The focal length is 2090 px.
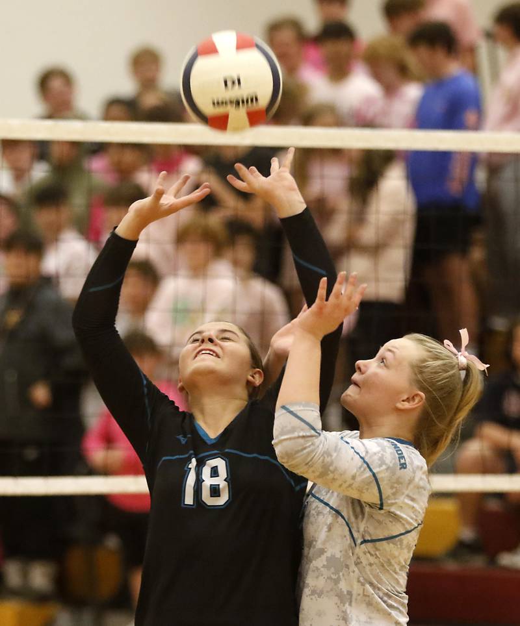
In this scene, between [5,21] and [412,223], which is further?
[5,21]

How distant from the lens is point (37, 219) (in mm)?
12461

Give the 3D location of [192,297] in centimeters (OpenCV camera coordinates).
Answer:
(-37, -8, 1156)

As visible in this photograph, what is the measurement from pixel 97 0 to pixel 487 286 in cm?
852

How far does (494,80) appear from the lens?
1658cm

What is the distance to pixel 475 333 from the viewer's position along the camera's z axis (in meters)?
12.2

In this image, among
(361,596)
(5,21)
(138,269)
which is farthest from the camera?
(5,21)

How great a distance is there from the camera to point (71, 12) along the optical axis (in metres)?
19.8

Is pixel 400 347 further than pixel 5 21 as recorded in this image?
No

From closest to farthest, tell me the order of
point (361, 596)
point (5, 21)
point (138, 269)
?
point (361, 596)
point (138, 269)
point (5, 21)

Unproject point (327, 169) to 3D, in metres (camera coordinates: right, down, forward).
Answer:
(0.38, -0.81, 11.85)

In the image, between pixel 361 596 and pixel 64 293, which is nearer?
pixel 361 596

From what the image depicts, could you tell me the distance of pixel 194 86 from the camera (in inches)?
265

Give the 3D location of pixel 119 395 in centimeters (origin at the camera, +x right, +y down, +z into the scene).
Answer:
(-40, 24, 598)

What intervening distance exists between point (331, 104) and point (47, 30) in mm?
7650

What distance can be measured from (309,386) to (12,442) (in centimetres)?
647

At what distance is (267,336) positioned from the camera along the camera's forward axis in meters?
11.4

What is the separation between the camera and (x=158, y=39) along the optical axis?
796 inches

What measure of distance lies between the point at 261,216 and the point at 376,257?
2.27ft

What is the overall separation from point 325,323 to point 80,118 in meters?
9.40

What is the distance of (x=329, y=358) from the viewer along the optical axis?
19.4 ft

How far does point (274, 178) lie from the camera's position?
5914mm

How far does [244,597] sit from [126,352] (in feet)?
3.13
